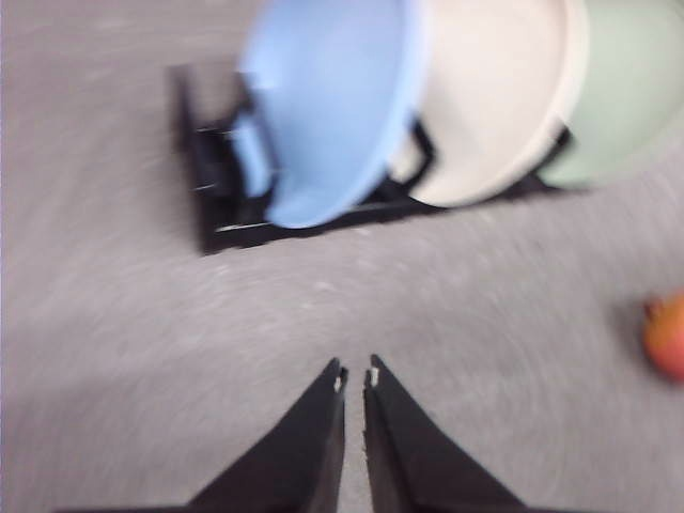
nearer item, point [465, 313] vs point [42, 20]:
Point [465, 313].
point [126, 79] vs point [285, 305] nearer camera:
Point [285, 305].
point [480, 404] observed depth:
35.9 cm.
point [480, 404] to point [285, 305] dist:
16.2 cm.
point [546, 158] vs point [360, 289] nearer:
Point [360, 289].
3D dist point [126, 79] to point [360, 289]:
29.4 cm.
